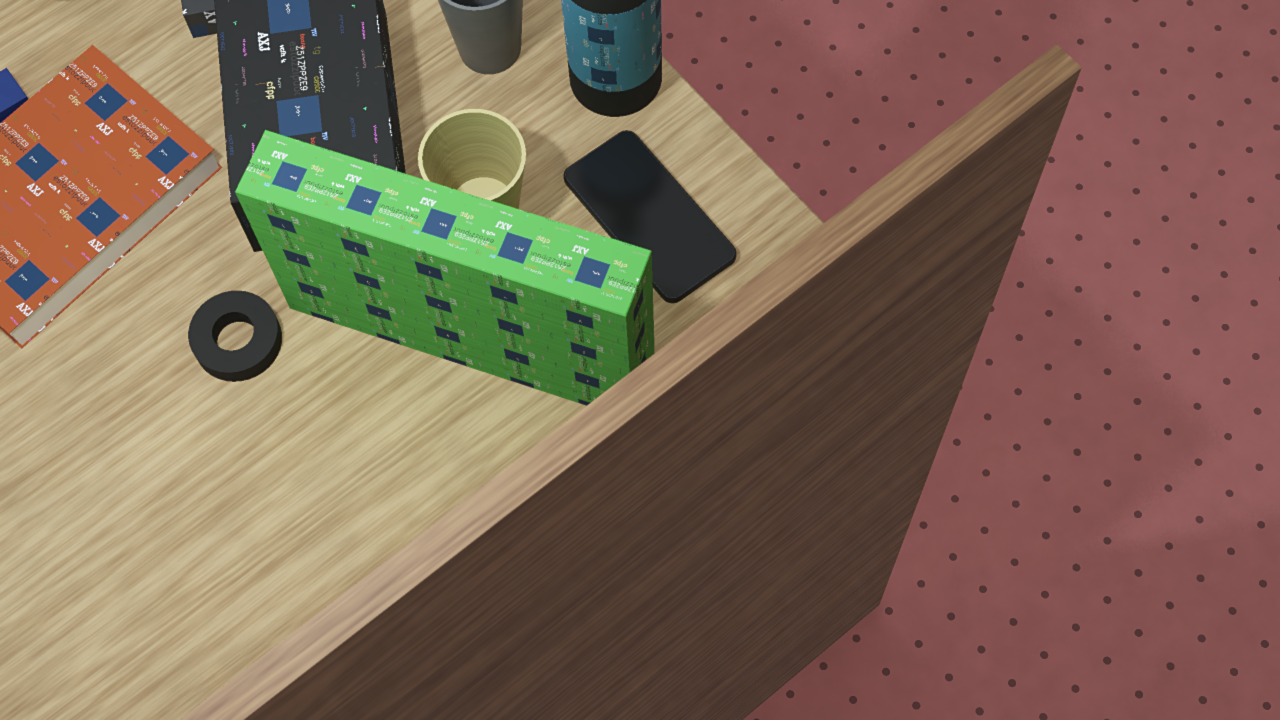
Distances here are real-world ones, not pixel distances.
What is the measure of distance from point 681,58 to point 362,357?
3.427 feet

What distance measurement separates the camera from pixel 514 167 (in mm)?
1457

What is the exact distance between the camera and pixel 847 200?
2.30m

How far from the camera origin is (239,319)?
1.45 m

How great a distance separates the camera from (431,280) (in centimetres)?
130.2

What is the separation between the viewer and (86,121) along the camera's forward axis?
4.901 ft

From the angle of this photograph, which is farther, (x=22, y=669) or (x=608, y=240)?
(x=22, y=669)

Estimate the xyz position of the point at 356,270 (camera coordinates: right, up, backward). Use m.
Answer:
(-0.201, 0.064, -1.335)

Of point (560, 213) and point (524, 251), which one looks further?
point (560, 213)

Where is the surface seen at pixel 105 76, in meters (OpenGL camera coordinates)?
(-0.429, 0.228, -1.509)

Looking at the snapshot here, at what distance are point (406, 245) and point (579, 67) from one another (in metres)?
0.28

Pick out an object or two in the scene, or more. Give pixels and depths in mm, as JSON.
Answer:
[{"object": "box", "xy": [306, 81], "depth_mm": 1441}, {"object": "cup", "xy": [475, 155], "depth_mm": 1473}]

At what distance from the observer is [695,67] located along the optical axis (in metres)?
2.38

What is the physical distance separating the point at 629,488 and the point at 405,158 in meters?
0.53

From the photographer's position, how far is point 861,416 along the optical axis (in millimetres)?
1331

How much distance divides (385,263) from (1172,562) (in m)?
1.16

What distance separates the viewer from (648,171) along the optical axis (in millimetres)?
1492

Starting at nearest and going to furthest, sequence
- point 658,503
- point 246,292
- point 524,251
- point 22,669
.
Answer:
point 658,503
point 524,251
point 22,669
point 246,292
